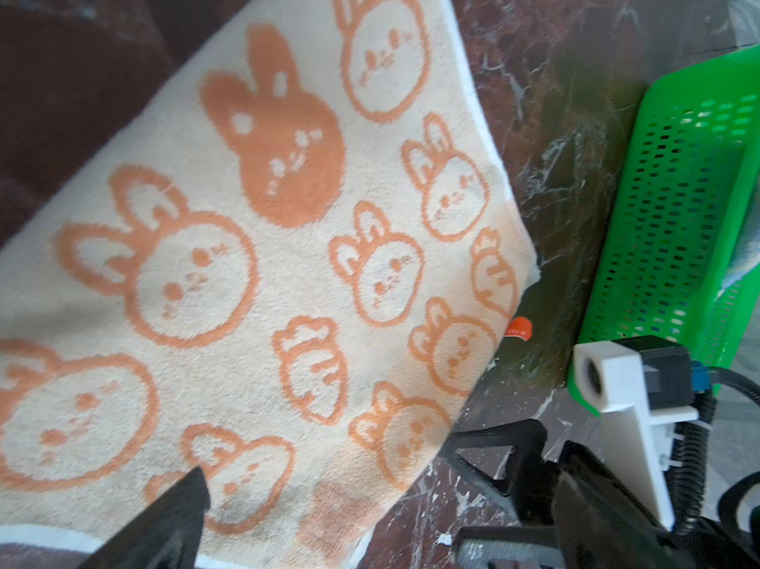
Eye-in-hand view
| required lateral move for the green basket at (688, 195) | Right |
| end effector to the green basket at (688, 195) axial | 22.6 centimeters |
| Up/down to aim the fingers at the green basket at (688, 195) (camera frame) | Up |
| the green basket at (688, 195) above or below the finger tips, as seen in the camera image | Above |
